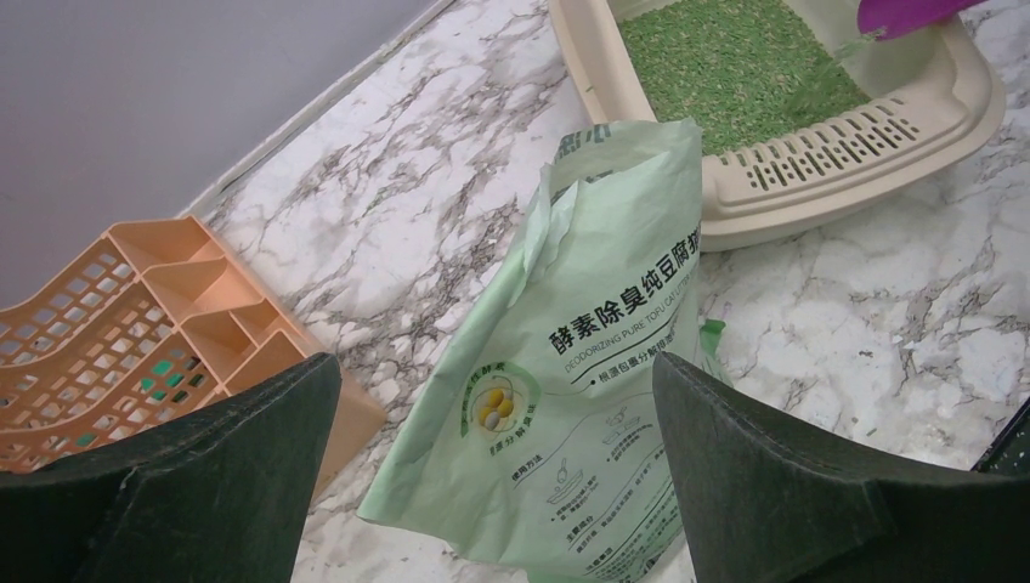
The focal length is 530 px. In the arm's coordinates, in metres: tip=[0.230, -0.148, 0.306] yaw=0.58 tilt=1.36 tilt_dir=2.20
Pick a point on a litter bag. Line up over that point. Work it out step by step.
Litter bag: at (524, 473)
Where the gripper would land: (565, 458)
Offset right in the image ≈ -0.021 m
Offset up in the image ≈ -0.008 m
Image right, in the arm's axes = (cos(yaw), sin(yaw)) = (cos(0.58), sin(0.58)) = (0.836, 0.548)
Image up, in the arm's axes = (-sin(yaw), cos(yaw)) = (-0.548, 0.836)
Move = offset right * image right + offset up * image up = -0.021 * (0.836, 0.548) + (-0.008) * (-0.548, 0.836) = (-0.013, -0.018) m
New position = tip + move = (0.230, -0.148) + (-0.013, -0.018) = (0.217, -0.166) m
Distance to move = sqrt((-0.013)^2 + (-0.018)^2) = 0.022 m
Already lined up (within 0.02 m)? 0.022 >= 0.02, so no
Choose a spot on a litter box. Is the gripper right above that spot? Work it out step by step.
Litter box: at (788, 182)
Where the gripper would land: (565, 458)
Offset right in the image ≈ 0.162 m
Offset up in the image ≈ 0.191 m
Image right, in the arm's axes = (cos(yaw), sin(yaw)) = (cos(0.58), sin(0.58)) = (0.836, 0.548)
Image up, in the arm's axes = (-sin(yaw), cos(yaw)) = (-0.548, 0.836)
Move = offset right * image right + offset up * image up = 0.162 * (0.836, 0.548) + 0.191 * (-0.548, 0.836) = (0.031, 0.248) m
New position = tip + move = (0.230, -0.148) + (0.031, 0.248) = (0.261, 0.100) m
Distance to move = sqrt(0.031^2 + 0.248^2) = 0.250 m
Lined up (within 0.02 m)? 0.250 >= 0.02, so no
